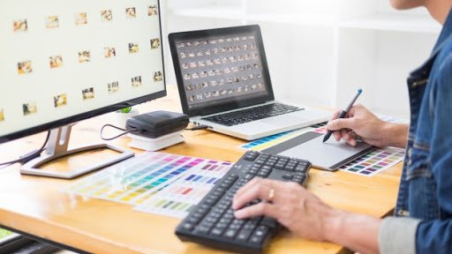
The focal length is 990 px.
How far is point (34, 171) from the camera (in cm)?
173.0
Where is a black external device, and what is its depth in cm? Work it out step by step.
Location: (157, 123)
Opposite edges: (125, 126), (188, 121)
Apparent size = sqrt((188 - 125)^2 + (126 - 121)^2) = 63 px
Physical size: about 11.8 cm
Depth = focal length * physical size / apparent size = 990 * 11.8 / 63 = 185.4 cm
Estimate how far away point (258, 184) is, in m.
1.536
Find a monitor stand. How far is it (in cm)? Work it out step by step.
Location: (62, 151)
Opposite edges: (20, 168), (133, 153)
Apparent size = sqrt((133 - 20)^2 + (168 - 153)^2) = 114 px
Physical size: about 20.7 cm
Depth = focal length * physical size / apparent size = 990 * 20.7 / 114 = 179.8 cm
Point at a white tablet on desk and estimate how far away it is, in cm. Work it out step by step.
Location: (320, 151)
Opposite edges: (262, 151), (374, 148)
Apparent size = sqrt((374 - 262)^2 + (151 - 148)^2) = 112 px
Physical size: about 20.9 cm
Depth = focal length * physical size / apparent size = 990 * 20.9 / 112 = 184.7 cm
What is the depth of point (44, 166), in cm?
177.6
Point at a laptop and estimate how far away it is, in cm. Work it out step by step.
Location: (232, 85)
Opposite edges: (169, 35), (294, 129)
Apparent size = sqrt((294 - 169)^2 + (129 - 35)^2) = 156 px
Physical size: about 32.4 cm
Depth = focal length * physical size / apparent size = 990 * 32.4 / 156 = 205.6 cm
